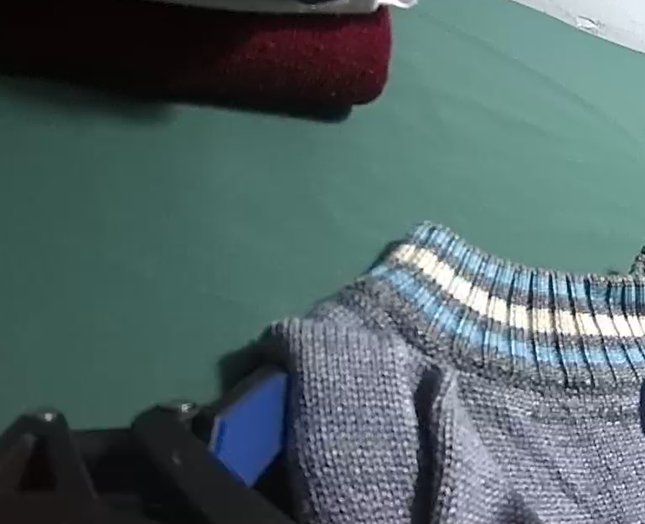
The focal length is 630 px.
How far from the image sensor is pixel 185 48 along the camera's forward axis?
21.0 cm

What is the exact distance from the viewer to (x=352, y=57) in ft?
0.755

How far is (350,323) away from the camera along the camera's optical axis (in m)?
0.177

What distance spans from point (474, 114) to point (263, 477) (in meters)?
0.216

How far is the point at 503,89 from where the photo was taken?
12.84 inches

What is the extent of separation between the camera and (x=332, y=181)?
230 millimetres

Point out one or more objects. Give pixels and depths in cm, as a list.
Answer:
- grey sweater [524,423]: 17.7 cm

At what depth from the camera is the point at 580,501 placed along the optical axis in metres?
0.164

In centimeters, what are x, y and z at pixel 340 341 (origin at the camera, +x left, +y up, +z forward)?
(-0.4, -2.1, 16.1)

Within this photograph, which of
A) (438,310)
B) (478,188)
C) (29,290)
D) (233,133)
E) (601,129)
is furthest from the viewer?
(601,129)

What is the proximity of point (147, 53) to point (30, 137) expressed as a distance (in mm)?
51

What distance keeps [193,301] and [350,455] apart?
0.065 m

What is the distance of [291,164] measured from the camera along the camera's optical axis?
0.228 metres

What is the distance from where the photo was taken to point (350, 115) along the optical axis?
260 millimetres

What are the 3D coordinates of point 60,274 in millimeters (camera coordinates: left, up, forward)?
(75, -4, 167)

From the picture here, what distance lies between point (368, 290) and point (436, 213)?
0.069 meters

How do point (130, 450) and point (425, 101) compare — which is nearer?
point (130, 450)

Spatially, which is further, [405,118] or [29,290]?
[405,118]
